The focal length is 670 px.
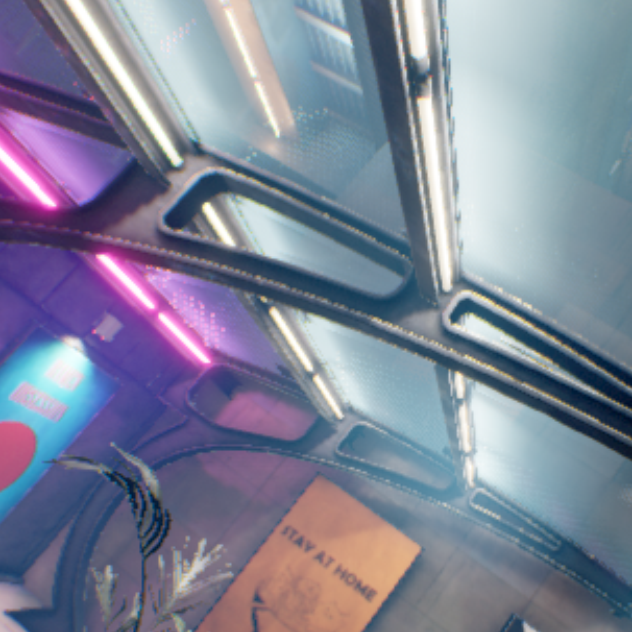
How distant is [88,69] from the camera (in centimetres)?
574

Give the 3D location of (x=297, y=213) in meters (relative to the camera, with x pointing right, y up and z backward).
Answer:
(-0.11, 0.88, -6.49)

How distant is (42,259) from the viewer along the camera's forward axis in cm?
1158

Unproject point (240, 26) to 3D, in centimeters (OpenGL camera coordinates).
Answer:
(-172, 746, -2019)

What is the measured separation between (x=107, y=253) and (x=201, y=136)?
20.5 m

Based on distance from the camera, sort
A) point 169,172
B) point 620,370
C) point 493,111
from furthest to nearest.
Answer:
point 493,111 > point 169,172 > point 620,370

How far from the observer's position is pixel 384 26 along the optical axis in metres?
3.42

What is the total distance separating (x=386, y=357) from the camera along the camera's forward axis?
1522 centimetres

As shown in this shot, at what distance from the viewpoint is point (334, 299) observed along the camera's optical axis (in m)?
5.95

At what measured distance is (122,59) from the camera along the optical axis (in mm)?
6086

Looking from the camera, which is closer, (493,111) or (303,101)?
(493,111)

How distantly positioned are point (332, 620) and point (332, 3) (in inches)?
609

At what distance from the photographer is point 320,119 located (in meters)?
23.1

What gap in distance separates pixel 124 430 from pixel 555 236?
35.1ft

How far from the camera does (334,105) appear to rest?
2316cm

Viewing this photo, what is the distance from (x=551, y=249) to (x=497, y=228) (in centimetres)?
141

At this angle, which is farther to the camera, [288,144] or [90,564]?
[288,144]

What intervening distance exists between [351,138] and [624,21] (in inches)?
416

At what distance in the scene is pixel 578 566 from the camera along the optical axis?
422 inches

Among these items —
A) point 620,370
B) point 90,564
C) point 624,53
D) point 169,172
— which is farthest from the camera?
point 624,53

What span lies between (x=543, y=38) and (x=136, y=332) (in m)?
10.5

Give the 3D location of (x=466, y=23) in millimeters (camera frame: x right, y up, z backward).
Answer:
(3532, 6432, -16105)

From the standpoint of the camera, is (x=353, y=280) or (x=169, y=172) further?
(x=353, y=280)
